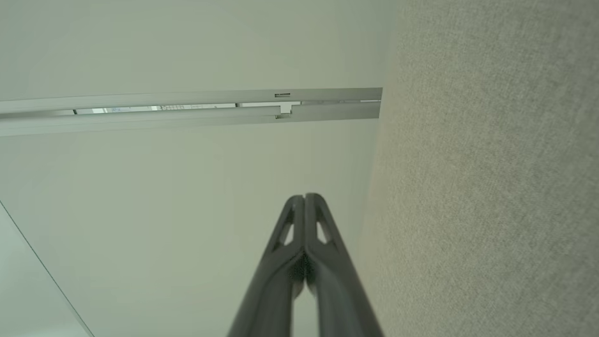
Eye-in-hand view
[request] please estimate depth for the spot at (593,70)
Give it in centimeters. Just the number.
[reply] 12.9
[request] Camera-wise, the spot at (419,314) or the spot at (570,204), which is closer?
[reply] spot at (570,204)
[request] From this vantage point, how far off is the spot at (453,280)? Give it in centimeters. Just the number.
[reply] 23.1
